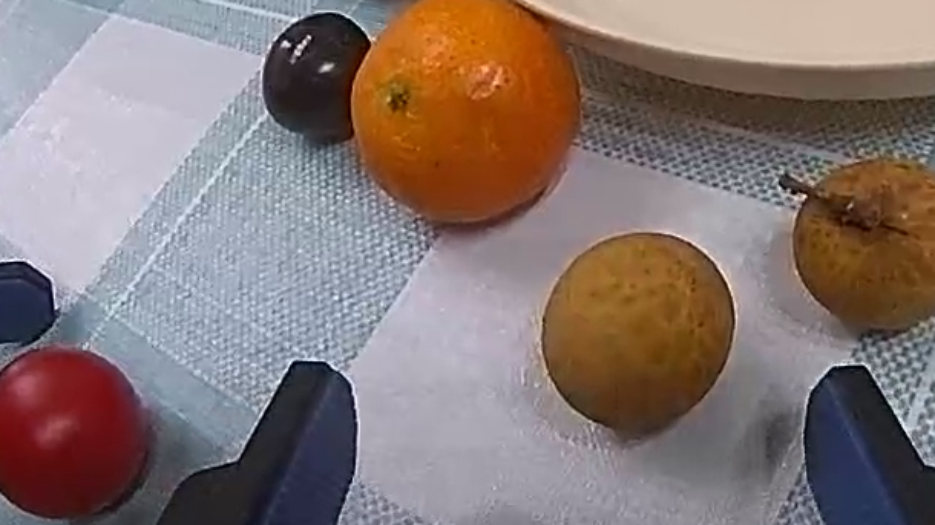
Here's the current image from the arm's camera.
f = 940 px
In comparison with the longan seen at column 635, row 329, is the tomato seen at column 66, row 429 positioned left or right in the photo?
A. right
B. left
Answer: B
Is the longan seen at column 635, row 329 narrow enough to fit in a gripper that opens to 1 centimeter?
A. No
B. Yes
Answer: A
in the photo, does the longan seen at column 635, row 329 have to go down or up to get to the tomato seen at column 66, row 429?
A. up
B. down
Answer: B
